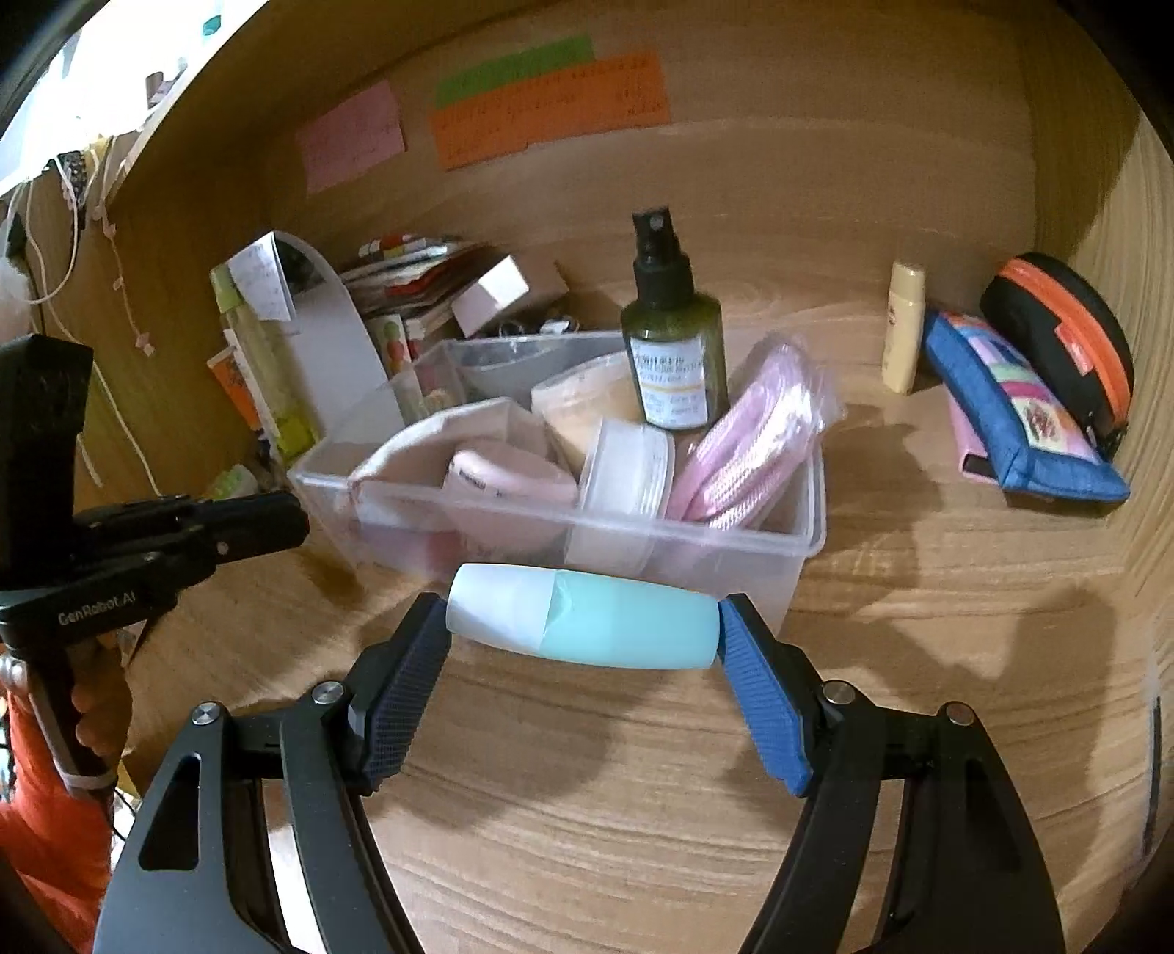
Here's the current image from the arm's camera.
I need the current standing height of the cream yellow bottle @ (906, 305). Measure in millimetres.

101 millimeters

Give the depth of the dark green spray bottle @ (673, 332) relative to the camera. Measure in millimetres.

158 millimeters

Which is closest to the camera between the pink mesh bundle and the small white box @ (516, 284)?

The pink mesh bundle

